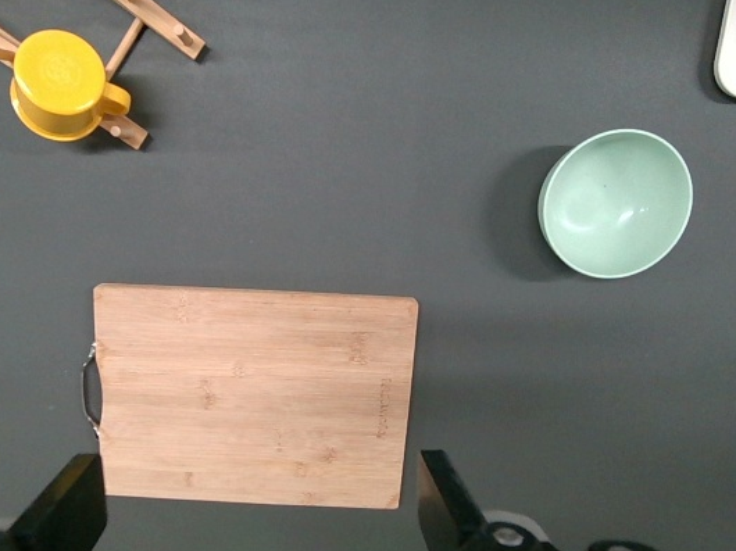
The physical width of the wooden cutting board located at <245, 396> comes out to 327 millimetres.
